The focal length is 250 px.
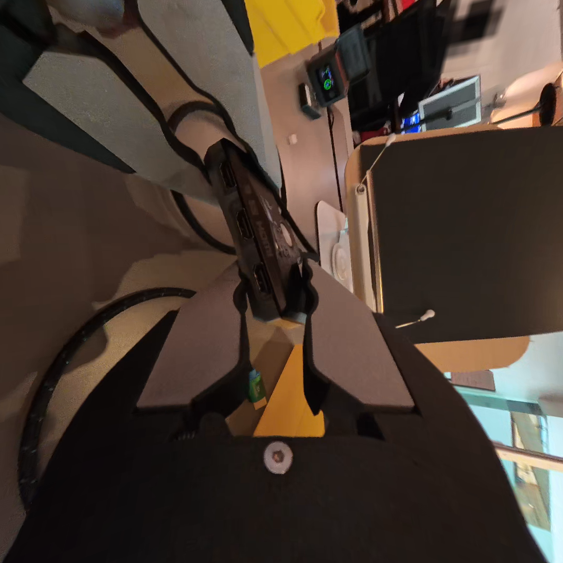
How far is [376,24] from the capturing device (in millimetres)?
2124

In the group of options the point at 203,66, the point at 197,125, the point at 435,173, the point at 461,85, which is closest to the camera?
the point at 203,66

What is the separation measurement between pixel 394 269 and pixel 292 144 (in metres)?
0.241

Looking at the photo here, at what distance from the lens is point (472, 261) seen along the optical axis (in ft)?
1.189

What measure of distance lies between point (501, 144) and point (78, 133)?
0.480 meters

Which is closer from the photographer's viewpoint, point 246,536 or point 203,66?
point 246,536

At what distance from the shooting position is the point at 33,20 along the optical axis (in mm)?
75

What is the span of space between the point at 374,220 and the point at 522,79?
7.476m

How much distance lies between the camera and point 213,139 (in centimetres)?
24.8

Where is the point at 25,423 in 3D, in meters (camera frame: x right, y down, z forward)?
(-0.127, 0.071, 0.121)

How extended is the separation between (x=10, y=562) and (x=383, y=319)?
3.98 inches

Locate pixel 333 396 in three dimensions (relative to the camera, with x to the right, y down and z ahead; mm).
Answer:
(14, 31, 68)

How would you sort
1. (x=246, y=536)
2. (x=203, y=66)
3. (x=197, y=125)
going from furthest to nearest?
(x=197, y=125) > (x=203, y=66) > (x=246, y=536)

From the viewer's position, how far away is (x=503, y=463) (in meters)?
4.666

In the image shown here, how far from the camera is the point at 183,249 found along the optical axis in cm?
21.0

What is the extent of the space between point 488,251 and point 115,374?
1.490 feet

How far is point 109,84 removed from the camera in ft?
0.295

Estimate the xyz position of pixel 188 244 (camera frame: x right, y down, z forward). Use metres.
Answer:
(-0.080, -0.031, 0.215)

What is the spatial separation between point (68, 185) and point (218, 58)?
0.386ft

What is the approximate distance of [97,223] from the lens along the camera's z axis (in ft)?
0.518

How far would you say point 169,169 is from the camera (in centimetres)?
11.7

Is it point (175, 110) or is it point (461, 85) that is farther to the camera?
point (461, 85)

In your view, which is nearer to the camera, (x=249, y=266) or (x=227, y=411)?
(x=227, y=411)
